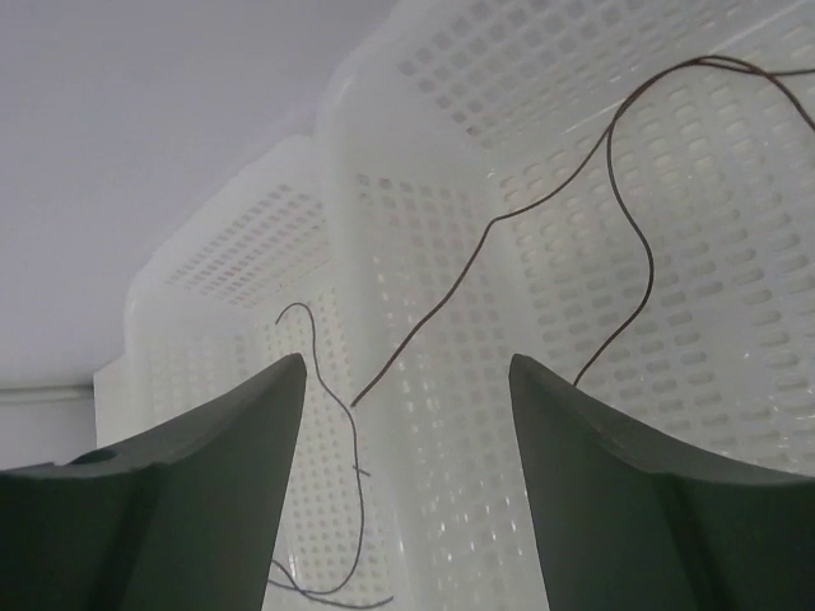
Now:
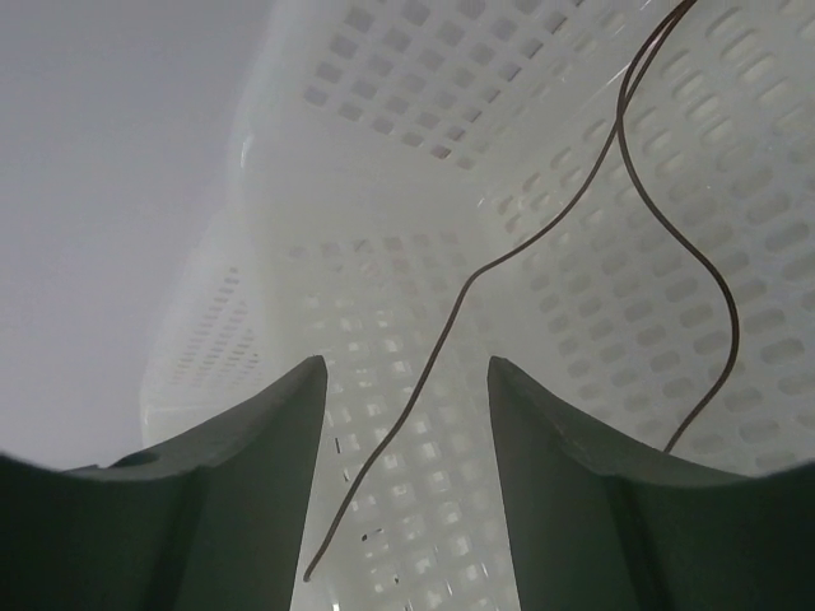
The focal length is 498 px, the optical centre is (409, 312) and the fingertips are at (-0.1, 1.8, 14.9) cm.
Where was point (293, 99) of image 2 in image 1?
[390, 66]
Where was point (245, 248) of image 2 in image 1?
[326, 167]
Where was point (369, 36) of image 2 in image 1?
[462, 39]
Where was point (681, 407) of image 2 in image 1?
[607, 332]
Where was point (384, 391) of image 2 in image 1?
[415, 292]
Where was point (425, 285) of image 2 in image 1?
[445, 226]
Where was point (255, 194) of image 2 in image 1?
[341, 126]
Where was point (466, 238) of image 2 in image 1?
[474, 199]
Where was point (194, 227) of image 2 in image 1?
[256, 141]
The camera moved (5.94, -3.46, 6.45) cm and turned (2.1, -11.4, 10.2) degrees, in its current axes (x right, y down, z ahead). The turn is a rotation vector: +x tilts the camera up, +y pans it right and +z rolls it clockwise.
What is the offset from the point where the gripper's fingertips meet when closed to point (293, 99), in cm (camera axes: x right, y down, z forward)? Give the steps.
In image 1: (390, 66)
Lens distortion: small
With the camera's turn undone = (390, 66) rotated by (-2.1, 11.4, -10.2) degrees = (447, 86)
Disparity in x = 447 − 293 = 154 px
Pixels from centre = 447 − 409 = 38 px
Depth = (focal length × move right − pixels from centre × move ahead) ÷ disparity = (498 × 5.94 − 38 × 6.45) ÷ 154 = (2958.12 − 245.1) ÷ 154 = 2713.02 ÷ 154 = 17.6 cm
Right of the camera = (x − centre x) × depth ÷ focal length = (293 − 409) × 17.6 ÷ 498 = -4.1 cm
Down from the camera = (y − centre y) × depth ÷ focal length = (99 − 312) × 17.6 ÷ 498 = -7.5 cm
Offset = (right, down, depth) − fingertips = (-4.1, -7.5, 17.6) − (-0.1, 1.8, 14.9) = (-4.0, -9.3, 2.7) cm
Between the fingers? no
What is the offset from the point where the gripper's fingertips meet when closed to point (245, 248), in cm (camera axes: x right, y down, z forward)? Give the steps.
In image 1: (326, 167)
Lens distortion: small
With the camera's turn undone = (326, 167) rotated by (-2.1, 11.4, -10.2) degrees = (404, 197)
Disparity in x = 404 − 245 = 159 px
Pixels from centre = 404 − 409 = -5 px
Depth = (focal length × move right − pixels from centre × move ahead) ÷ disparity = (498 × 5.94 − (-5) × 6.45) ÷ 159 = (2958.12 − (-32.25)) ÷ 159 = 2990.37 ÷ 159 = 18.8 cm
Right of the camera = (x − centre x) × depth ÷ focal length = (245 − 409) × 18.8 ÷ 498 = -6.2 cm
Down from the camera = (y − centre y) × depth ÷ focal length = (248 − 312) × 18.8 ÷ 498 = -2.4 cm
Offset = (right, down, depth) − fingertips = (-6.2, -2.4, 18.8) − (-0.1, 1.8, 14.9) = (-6.1, -4.2, 3.9) cm
Between the fingers? no
